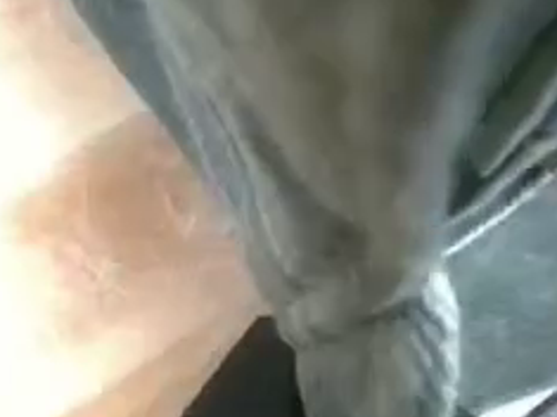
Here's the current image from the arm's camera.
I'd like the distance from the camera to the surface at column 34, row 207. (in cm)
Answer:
Around 12 centimeters
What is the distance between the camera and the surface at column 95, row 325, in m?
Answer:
Around 0.14 meters
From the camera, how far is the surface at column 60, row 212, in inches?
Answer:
Around 5 inches
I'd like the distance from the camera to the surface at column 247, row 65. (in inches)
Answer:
Around 4 inches
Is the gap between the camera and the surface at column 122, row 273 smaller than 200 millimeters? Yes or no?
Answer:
Yes
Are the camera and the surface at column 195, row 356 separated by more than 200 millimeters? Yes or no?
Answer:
No
